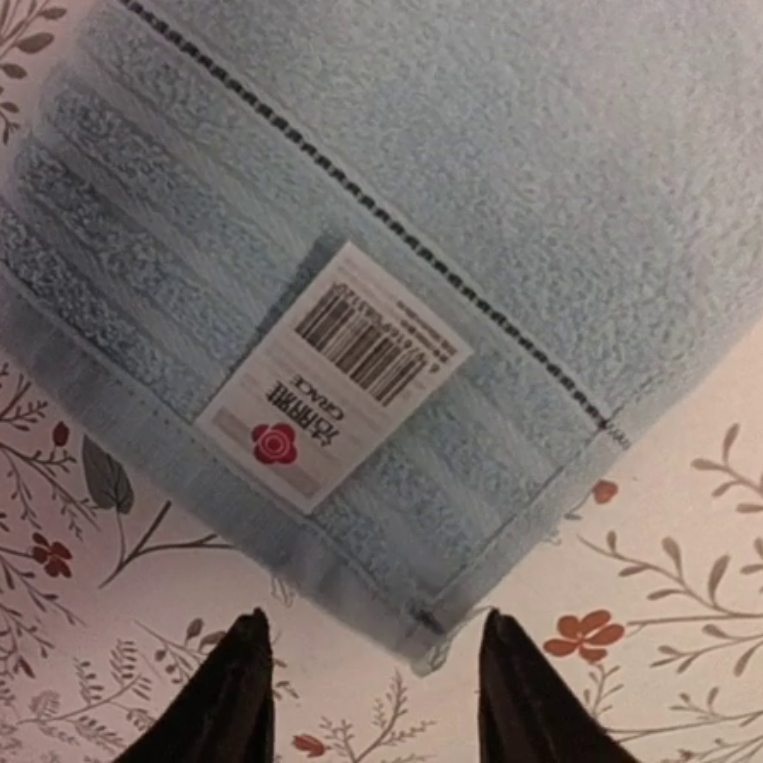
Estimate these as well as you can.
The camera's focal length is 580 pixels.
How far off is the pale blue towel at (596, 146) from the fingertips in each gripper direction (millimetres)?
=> Right: 43 mm / up: 77 mm / forward: 47 mm.
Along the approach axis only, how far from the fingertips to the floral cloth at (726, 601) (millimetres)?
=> 17 mm.
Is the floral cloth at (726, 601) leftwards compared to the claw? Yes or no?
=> No.
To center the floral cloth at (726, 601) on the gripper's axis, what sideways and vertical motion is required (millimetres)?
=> Right: 88 mm / down: 21 mm.
